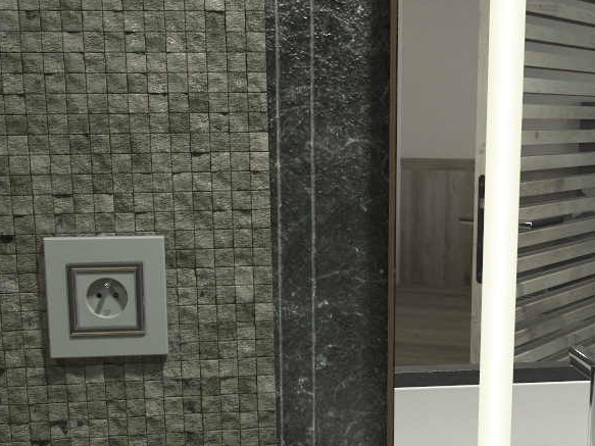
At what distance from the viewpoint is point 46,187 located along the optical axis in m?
0.94

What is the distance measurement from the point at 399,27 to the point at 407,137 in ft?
0.36

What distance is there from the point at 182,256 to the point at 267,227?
3.8 inches

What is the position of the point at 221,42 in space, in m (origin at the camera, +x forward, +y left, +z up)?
(0.94, 0.08, 0.18)

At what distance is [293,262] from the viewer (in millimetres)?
975

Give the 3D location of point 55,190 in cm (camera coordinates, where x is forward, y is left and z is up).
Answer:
(94, 25, 3)

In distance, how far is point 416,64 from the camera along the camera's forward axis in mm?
915

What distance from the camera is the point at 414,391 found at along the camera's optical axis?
953 mm

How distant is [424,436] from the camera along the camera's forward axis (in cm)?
96

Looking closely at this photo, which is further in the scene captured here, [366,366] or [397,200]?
[366,366]

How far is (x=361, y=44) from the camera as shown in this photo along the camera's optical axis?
95 cm

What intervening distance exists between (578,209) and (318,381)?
0.34m

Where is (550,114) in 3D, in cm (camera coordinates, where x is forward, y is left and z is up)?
(93, -27, 11)

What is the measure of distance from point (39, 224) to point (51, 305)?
0.09 m

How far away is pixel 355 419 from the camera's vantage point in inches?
39.4

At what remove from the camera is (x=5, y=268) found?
948 mm

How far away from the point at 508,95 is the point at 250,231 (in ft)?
1.01

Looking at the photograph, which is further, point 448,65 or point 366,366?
point 366,366

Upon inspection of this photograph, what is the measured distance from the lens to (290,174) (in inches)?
37.9

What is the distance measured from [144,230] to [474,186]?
352 mm
